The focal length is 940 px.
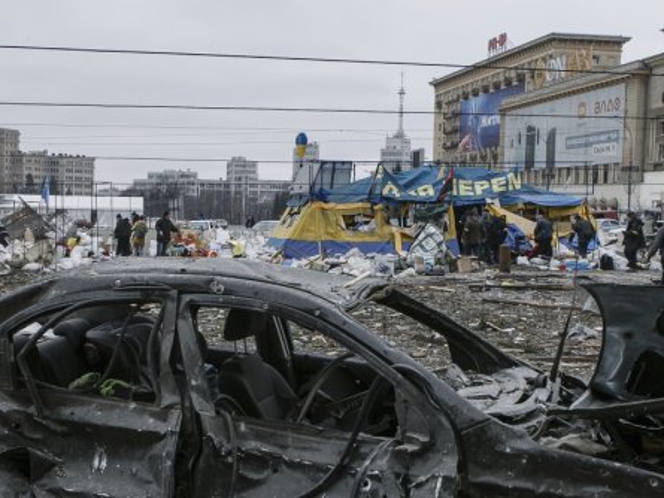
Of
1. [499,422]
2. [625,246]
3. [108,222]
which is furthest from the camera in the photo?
[108,222]

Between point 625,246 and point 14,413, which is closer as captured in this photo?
point 14,413

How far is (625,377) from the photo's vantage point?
4.18m

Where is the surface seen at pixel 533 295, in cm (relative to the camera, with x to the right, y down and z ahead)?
(406, 97, 1927)

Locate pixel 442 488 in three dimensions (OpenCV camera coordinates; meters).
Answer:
(0.41, 0.89, 3.49)

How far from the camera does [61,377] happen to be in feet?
14.0

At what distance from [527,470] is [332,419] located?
0.99 metres

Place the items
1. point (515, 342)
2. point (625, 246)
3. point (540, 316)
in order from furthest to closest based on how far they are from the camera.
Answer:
point (625, 246), point (540, 316), point (515, 342)

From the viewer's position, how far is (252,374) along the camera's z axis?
4172mm

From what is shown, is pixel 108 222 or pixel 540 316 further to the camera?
pixel 108 222

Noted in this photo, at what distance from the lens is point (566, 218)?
33262mm

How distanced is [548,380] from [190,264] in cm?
184

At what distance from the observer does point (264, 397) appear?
13.4 feet

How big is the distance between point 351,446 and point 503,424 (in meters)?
0.59

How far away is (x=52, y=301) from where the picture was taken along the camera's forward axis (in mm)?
4148

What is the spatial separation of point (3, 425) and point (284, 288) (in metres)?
1.37

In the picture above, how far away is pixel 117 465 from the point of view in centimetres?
387

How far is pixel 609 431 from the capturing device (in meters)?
3.94

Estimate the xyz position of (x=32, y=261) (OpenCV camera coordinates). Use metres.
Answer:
(-8.56, 0.37, 26.27)

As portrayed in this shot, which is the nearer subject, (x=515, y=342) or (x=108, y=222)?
(x=515, y=342)

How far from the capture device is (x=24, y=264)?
25853 mm

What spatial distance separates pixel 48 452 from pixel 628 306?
270 cm

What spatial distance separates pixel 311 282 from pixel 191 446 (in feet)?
3.13
